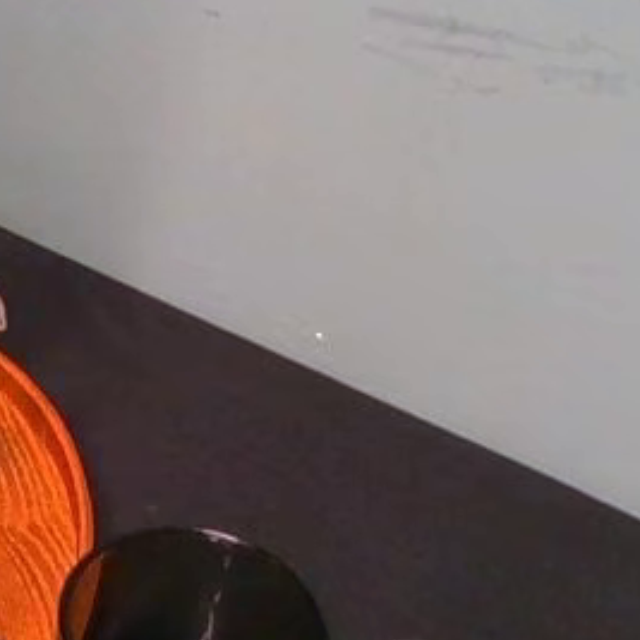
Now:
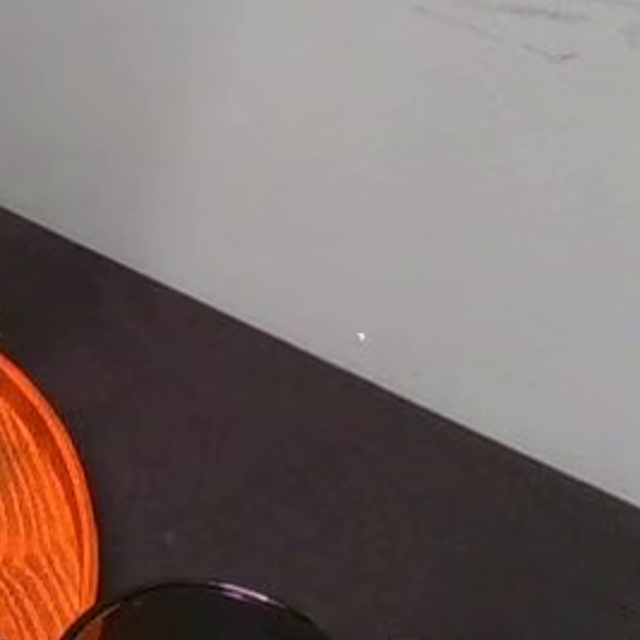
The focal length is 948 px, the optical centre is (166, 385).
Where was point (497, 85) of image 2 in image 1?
[434, 113]
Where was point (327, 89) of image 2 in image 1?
[286, 116]
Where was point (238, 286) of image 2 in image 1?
[209, 292]
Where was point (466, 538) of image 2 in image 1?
[411, 507]
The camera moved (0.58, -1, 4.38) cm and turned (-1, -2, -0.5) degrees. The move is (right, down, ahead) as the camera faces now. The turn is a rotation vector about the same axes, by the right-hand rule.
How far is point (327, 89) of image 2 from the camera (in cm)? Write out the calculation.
Match in image 1: (286, 116)
Lens distortion: small
Without the rotation = (286, 116) rotated by (1, 2, 0.5) degrees = (323, 98)
Disparity in y = 98 - 89 = 9 px, too small to triangulate
Estimated depth ≈ 37.4 cm
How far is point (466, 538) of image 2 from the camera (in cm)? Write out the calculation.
Match in image 1: (411, 507)
Lens distortion: small
Without the rotation = (411, 507) rotated by (1, 2, 0.5) degrees = (445, 494)
Disparity in y = 494 - 538 = -44 px
Pixels from centre = 494 - 385 = 109 px
Depth = (focal length · move down - pixels from centre · move ahead) / disparity = (948 · (-1) - 109 · 4.38) / (-44) = (-948 - 477.42) / (-44) = -1425.42 / (-44) = 32.4 cm
